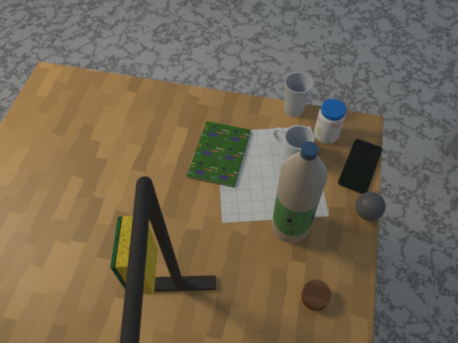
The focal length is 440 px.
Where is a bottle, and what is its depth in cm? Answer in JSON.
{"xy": [298, 194], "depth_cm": 81.1}
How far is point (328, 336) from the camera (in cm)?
89.3
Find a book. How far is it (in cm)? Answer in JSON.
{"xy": [219, 154], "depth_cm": 112.1}
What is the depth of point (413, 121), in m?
2.33
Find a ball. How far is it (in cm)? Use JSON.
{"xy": [370, 206], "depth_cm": 98.0}
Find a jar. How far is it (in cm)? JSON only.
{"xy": [330, 121], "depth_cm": 106.9}
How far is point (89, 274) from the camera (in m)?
0.97
